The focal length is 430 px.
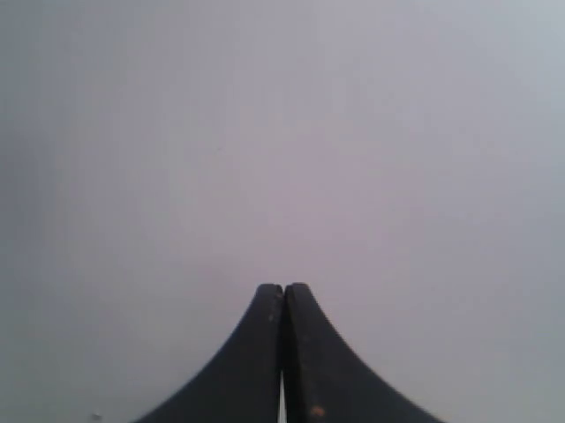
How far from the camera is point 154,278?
67.1 cm

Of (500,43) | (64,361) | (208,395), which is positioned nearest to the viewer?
(208,395)

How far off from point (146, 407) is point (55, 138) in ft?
1.467

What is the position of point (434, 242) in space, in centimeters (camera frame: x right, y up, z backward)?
(21.6, -6.9, -61.4)

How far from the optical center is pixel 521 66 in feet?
1.852

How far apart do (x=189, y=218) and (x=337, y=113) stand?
265mm

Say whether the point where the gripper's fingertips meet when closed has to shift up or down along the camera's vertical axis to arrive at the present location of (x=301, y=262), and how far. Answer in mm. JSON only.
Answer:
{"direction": "down", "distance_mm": 67}

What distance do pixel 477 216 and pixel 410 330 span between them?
0.192 metres

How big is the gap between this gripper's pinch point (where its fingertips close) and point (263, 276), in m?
0.539

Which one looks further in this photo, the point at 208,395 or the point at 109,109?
the point at 109,109

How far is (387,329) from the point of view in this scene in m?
0.645

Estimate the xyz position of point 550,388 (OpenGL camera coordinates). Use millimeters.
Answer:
(388, -281, -631)

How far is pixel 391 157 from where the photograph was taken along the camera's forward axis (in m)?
0.600

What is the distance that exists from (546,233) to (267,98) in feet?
1.384

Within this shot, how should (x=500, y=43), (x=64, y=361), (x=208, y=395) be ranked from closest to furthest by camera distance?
(x=208, y=395) → (x=500, y=43) → (x=64, y=361)

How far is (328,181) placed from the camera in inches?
24.24

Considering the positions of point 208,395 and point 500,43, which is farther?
point 500,43

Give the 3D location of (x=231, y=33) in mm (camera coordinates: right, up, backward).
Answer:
(-67, 218, -593)

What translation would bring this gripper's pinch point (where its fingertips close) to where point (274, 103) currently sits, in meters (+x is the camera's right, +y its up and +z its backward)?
(-0.010, 0.159, -0.484)

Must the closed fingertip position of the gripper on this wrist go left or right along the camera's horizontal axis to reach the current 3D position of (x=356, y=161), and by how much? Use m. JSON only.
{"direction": "right", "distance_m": 0.103}

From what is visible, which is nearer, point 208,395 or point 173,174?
point 208,395

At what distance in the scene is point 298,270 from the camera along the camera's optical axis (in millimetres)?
643

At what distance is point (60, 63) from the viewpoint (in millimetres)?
626

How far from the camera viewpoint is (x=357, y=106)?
1.946ft

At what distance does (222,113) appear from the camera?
615mm

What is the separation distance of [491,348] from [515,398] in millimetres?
86

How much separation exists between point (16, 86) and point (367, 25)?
0.505 meters
